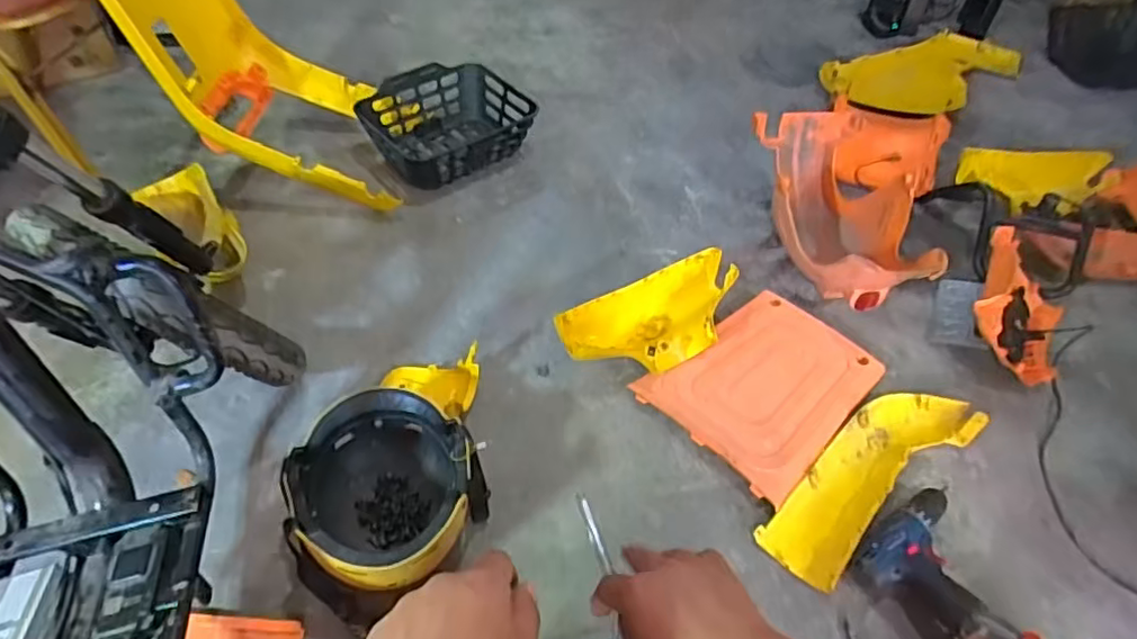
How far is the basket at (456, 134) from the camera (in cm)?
143.1
